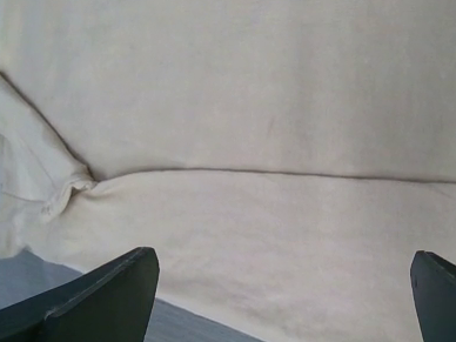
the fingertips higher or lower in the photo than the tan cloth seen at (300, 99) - Lower.
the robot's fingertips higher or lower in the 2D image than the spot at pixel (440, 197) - Lower.
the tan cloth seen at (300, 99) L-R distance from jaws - Right 8 millimeters.
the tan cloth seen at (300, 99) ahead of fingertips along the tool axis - 126 millimeters.
